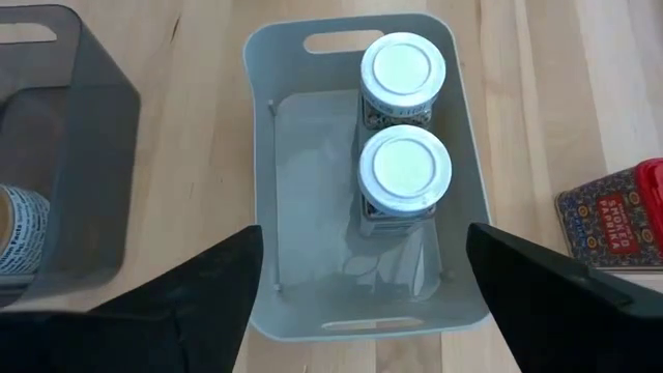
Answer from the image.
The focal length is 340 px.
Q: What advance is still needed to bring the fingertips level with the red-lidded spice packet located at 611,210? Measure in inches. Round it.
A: 4 inches
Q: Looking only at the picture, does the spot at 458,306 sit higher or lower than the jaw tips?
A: Lower
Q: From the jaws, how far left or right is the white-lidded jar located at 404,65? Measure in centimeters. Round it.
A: Right by 3 centimeters
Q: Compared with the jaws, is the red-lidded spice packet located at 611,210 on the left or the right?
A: Right
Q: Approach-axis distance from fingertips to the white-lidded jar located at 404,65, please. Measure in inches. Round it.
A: 4 inches
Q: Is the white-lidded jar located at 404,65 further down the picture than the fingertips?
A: No
